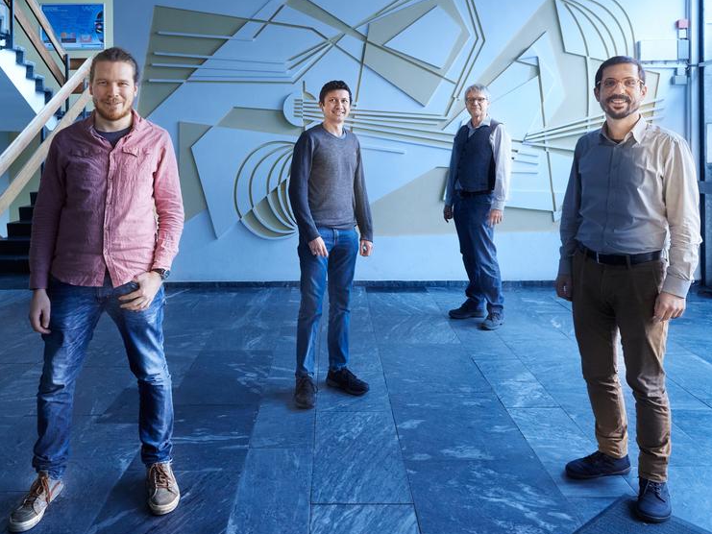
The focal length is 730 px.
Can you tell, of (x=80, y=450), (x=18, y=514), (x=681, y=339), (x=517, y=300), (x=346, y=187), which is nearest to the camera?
(x=18, y=514)

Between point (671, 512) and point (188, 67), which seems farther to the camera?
point (188, 67)

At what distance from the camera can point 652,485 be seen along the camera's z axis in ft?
8.25

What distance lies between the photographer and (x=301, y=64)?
6522 mm

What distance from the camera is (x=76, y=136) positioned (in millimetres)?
2377

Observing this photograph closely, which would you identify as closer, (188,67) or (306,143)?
(306,143)

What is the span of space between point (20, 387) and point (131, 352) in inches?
68.1

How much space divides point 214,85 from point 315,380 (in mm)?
3571

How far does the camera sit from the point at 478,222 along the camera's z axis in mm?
5162

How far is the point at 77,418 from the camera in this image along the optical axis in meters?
3.41

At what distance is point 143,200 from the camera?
95.4 inches

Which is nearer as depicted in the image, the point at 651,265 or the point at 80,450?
the point at 651,265

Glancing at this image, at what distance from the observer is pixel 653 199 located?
2.47 m

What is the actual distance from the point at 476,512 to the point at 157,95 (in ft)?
17.0

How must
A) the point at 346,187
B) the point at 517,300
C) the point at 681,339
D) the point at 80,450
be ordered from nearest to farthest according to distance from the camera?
the point at 80,450 < the point at 346,187 < the point at 681,339 < the point at 517,300

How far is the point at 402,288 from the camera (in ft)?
22.2

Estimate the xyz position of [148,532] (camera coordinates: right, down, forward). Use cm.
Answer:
(-68, 87, 238)

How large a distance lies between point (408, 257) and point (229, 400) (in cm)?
342

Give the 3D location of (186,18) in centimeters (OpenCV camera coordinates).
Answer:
(-151, -221, 648)

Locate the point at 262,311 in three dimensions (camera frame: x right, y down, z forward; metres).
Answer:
(-0.74, 0.35, 5.78)

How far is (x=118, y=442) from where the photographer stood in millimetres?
3125

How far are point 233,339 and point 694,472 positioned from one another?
298 cm

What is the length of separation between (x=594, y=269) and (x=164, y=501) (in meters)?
1.72
